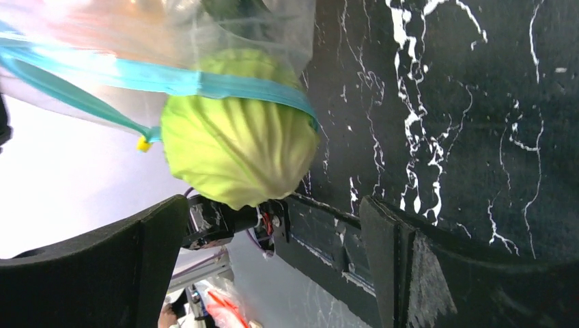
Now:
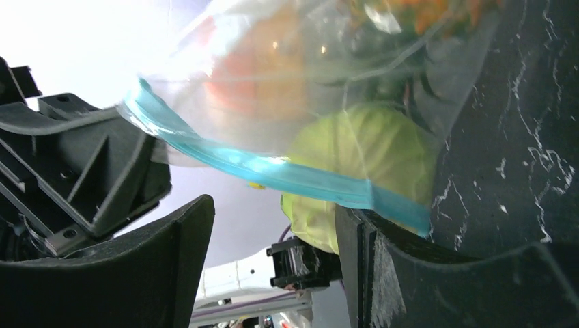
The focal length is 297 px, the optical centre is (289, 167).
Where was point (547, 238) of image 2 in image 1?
[377, 143]
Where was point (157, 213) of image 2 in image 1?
[35, 208]
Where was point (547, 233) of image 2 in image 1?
[376, 139]
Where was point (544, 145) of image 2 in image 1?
[366, 68]
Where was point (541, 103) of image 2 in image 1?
[360, 33]
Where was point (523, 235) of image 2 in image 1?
[363, 146]
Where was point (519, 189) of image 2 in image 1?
[356, 109]
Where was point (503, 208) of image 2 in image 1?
[349, 128]
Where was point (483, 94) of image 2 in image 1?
[323, 32]
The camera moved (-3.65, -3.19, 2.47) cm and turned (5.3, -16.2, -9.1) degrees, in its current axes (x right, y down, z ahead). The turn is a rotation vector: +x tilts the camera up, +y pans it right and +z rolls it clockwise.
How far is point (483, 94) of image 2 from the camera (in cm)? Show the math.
Same point in image 1: (323, 32)
Lens distortion: small
Without the rotation = (323, 32) rotated by (-5.3, 16.2, 9.1) degrees = (431, 68)
Parallax in x = 431 - 483 = -52 px
Pixels from centre = 431 - 289 = 142 px
Depth = (focal length · move right - pixels from centre · move ahead) / parallax = (297 · (-3.65) - 142 · 2.47) / (-52) = (-1084.05 - 350.74) / (-52) = -1434.79 / (-52) = 27.6 cm
